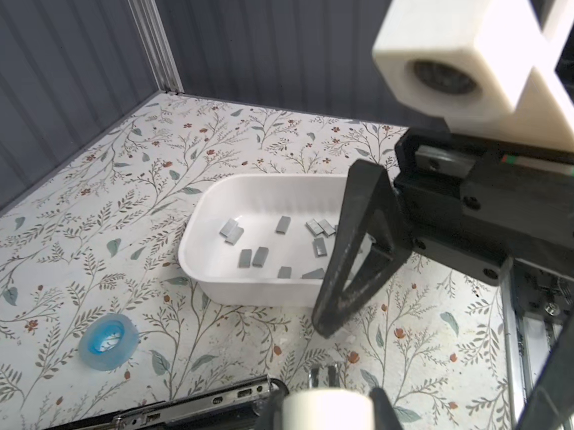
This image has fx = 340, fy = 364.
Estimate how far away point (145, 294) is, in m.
0.406
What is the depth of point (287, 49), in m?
0.688
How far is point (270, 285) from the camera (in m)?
0.339
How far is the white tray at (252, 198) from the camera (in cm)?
43.6
